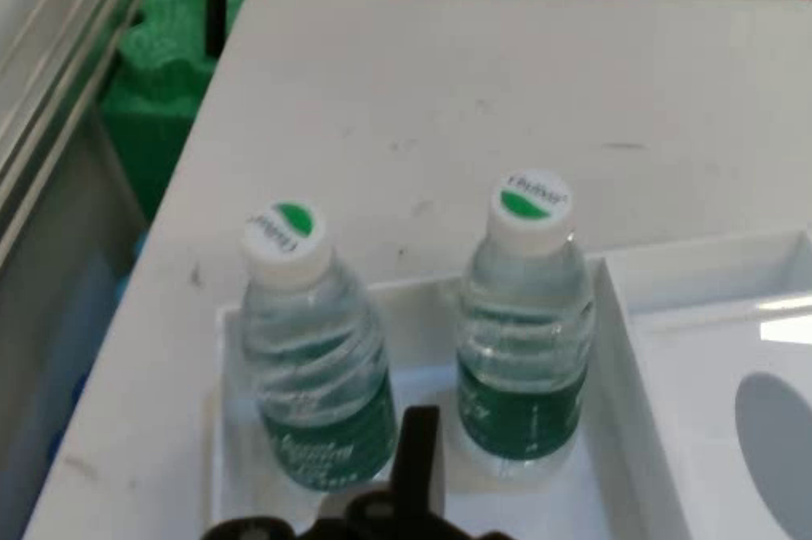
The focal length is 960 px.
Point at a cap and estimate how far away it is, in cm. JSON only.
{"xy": [288, 246], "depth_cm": 34.5}
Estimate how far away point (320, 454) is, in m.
0.424
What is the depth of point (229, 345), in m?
0.463
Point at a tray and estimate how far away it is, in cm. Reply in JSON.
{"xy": [718, 464], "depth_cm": 41.3}
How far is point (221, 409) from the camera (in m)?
0.435
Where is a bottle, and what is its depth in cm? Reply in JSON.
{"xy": [317, 366], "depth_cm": 38.4}
